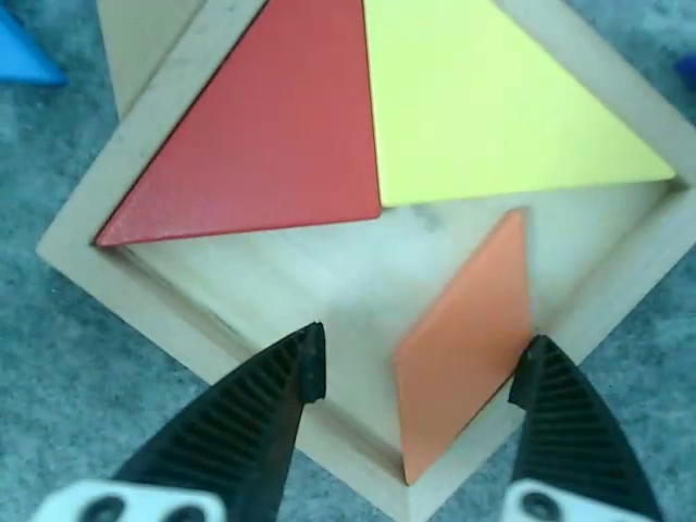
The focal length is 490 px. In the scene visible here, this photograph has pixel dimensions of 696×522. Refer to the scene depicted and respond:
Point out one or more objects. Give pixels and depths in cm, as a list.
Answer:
- red triangle (273, 143): 12.2 cm
- yellow triangle (489, 98): 11.8 cm
- orange parallelogram (468, 338): 13.3 cm

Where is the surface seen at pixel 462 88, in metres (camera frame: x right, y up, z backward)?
(0.028, 0.040, -0.118)

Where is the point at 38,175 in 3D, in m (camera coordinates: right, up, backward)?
(-0.083, 0.022, -0.135)

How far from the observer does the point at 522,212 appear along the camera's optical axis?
0.129m

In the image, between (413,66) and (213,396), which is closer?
(213,396)

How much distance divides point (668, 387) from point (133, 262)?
0.498 feet

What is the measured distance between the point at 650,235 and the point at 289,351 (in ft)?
0.314

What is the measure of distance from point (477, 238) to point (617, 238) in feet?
0.118

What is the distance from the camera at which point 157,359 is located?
14.0 centimetres

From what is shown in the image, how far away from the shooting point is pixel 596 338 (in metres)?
0.131

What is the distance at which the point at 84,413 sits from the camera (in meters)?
0.143

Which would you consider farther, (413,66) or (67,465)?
(67,465)

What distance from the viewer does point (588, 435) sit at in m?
0.088

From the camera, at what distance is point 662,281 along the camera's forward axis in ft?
0.443

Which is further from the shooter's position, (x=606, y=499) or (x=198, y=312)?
(x=198, y=312)

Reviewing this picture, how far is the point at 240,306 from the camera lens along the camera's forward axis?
13.5cm

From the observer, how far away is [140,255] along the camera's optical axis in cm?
13.3

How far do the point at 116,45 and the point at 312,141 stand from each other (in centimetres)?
5.4
